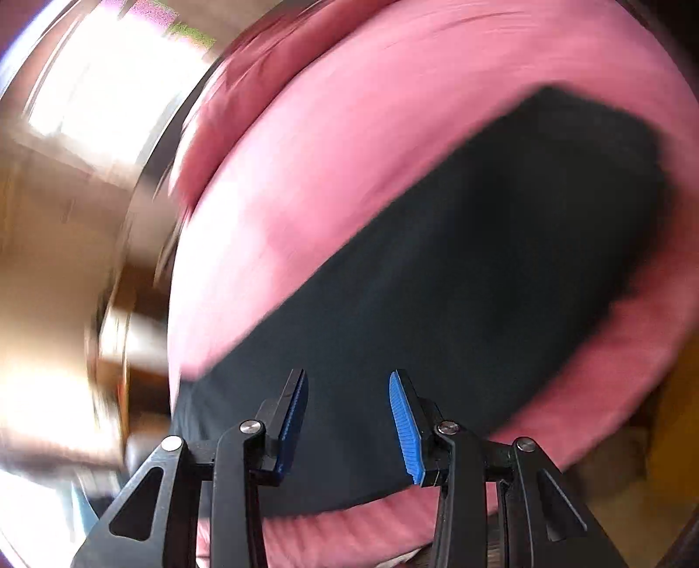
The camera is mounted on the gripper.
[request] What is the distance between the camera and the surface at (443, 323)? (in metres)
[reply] Maybe 0.162m.
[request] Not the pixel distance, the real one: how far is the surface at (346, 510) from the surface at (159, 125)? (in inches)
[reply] Close to 85.3in.
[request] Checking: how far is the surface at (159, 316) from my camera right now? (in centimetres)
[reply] It's 189.3cm away.
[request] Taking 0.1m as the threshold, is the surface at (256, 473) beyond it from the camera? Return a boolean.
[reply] false
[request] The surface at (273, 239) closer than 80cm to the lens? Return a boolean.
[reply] true
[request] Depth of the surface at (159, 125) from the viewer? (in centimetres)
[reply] About 120.6cm from the camera.
